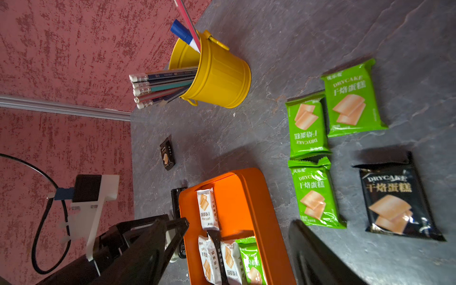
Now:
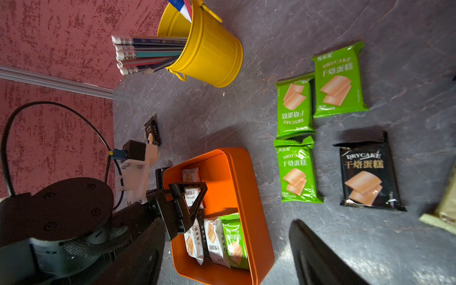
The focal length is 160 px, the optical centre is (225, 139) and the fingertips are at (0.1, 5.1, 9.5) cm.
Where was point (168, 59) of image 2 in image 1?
[180, 89]
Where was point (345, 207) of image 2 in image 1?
[371, 233]
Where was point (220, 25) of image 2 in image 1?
[227, 52]
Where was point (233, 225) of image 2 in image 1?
[250, 249]
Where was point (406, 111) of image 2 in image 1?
[430, 128]
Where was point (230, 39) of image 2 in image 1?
[237, 63]
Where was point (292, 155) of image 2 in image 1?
[308, 177]
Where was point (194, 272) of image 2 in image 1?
out of view
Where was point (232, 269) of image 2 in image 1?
out of view
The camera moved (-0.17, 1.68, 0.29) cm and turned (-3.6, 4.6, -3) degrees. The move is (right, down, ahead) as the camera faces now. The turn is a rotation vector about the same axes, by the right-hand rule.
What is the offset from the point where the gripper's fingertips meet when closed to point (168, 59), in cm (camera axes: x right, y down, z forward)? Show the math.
Same point in image 1: (180, 89)
Lens distortion: small, but non-square pixels can throw off triangulation
Depth ~ 22.4 cm
Right of the camera ~ -7.9 cm
Down from the camera ~ -10.4 cm
Offset = (right, down, depth) - fingertips = (-7.9, -10.4, 22.4) - (0.1, 5.1, 9.5) = (-8.0, -15.5, 12.9) cm
Would closing now pinch that exact spot? no
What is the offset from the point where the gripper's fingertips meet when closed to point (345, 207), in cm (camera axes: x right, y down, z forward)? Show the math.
Same point in image 1: (371, 233)
Lens distortion: small, but non-square pixels can throw off triangulation
Depth ~ 19.0 cm
Right of the camera ~ 14.3 cm
Down from the camera ~ 7.5 cm
Offset = (right, down, depth) - fingertips = (14.3, 7.5, 19.0) - (0.1, 5.1, 9.5) = (14.2, 2.4, 9.5) cm
Would closing now pinch that exact spot? no
